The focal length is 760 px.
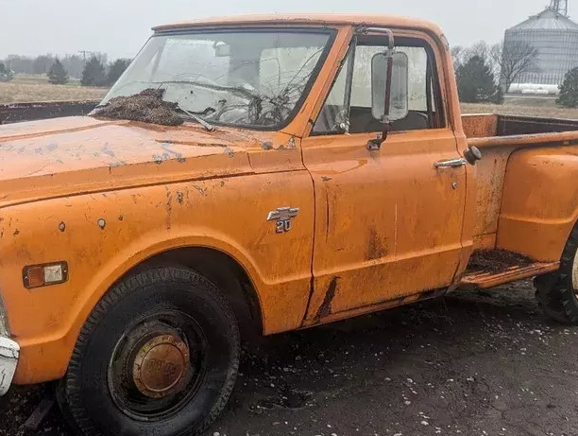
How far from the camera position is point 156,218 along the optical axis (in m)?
3.15

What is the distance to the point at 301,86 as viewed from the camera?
3959 mm

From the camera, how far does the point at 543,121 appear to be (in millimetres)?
6848

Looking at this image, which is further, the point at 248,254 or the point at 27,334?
the point at 248,254

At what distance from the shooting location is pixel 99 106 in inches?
177

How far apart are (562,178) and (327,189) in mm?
2045

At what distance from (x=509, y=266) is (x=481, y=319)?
2.51 ft

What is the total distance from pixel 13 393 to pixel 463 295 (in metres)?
3.77

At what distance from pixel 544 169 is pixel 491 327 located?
119cm

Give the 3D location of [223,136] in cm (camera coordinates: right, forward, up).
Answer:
(-32, 374, 40)

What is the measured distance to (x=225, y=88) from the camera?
13.5 ft

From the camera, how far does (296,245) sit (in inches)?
145

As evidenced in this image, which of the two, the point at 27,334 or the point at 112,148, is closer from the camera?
the point at 27,334

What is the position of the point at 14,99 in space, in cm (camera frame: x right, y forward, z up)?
(-1061, 2881, 458)

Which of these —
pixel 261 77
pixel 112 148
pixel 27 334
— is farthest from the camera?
pixel 261 77

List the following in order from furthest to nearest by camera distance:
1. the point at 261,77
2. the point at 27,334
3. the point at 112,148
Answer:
1. the point at 261,77
2. the point at 112,148
3. the point at 27,334

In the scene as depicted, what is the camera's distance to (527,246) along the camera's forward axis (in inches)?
204

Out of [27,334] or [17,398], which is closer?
[27,334]

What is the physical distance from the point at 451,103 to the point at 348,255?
4.31 feet

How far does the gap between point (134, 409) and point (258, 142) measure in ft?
4.53

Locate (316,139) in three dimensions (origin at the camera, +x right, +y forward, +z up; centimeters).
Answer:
(13, 386, 39)

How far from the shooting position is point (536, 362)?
4937 mm

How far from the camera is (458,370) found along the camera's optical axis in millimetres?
4697
